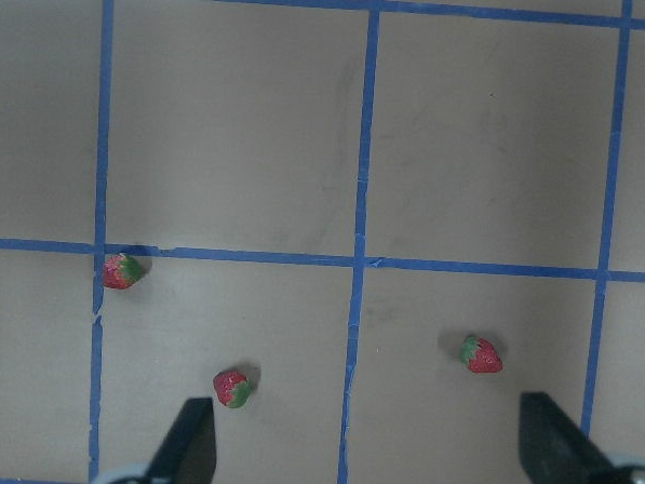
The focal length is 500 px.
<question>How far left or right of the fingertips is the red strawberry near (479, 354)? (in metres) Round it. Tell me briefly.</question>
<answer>Roughly 0.12 m right.</answer>
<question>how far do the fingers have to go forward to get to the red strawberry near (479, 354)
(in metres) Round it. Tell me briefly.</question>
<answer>Approx. 0.29 m.</answer>
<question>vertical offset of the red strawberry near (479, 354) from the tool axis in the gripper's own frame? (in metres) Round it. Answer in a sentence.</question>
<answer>It's 0.09 m down.</answer>
